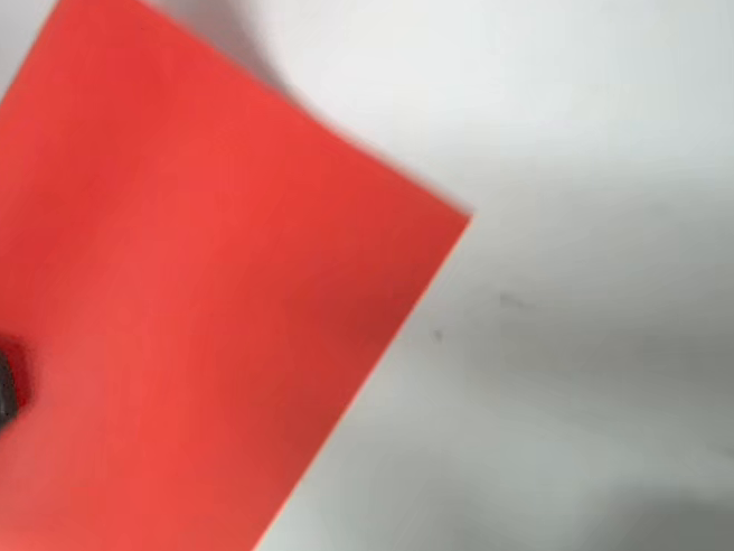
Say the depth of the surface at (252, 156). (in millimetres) 152 mm
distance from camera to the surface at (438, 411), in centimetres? 13.5 cm
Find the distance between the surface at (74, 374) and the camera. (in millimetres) 150 mm
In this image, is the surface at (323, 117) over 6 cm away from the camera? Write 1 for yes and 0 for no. 1
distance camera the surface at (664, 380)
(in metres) 0.122 m
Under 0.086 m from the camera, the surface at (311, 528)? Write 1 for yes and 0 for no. 0
